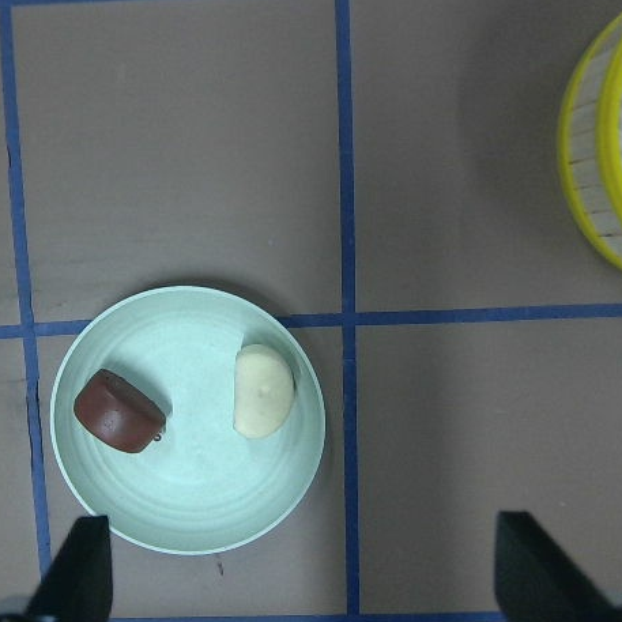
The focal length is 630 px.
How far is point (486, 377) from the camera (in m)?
0.467
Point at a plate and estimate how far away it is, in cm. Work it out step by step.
Pixel: (206, 490)
Opposite edges: (64, 358), (311, 482)
Size in pixels = sqrt((311 - 64)**2 + (482 - 358)**2) = 276 px
Physical size ~ 19.9 cm
Depth = focal length * physical size / size in pixels = 630 * 19.9 / 276 = 45.4 cm
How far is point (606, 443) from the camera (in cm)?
47.0
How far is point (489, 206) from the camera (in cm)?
45.2
